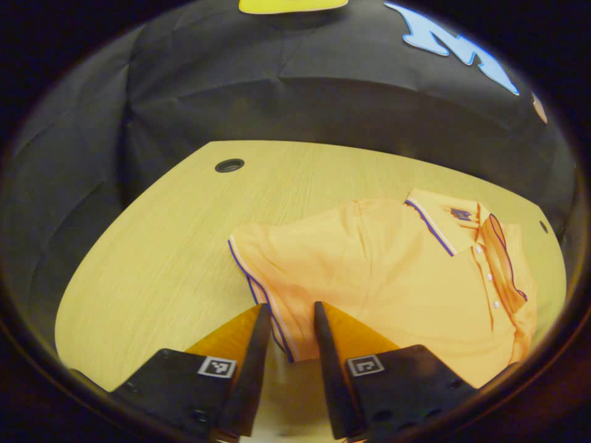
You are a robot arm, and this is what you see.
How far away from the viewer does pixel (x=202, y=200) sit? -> ~262 millimeters
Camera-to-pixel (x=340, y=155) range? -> ~382 millimeters
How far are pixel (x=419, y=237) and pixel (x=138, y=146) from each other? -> ~948 millimeters
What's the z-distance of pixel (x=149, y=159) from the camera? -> ~598 millimeters
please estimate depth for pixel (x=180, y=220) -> ~229 millimeters
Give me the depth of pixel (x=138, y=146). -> ~565 millimeters
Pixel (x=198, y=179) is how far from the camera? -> ~315 millimeters
